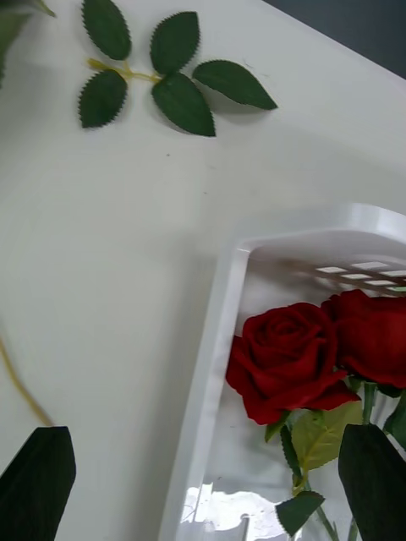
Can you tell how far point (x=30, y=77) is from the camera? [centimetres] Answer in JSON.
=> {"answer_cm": 22.6}
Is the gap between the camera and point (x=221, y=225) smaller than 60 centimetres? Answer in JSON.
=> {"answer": true}
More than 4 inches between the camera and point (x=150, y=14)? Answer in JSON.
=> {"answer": true}
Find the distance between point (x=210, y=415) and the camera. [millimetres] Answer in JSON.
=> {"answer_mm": 223}
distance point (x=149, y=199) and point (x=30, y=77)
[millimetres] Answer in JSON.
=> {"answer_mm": 115}
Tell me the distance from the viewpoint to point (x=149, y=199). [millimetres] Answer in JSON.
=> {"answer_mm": 251}
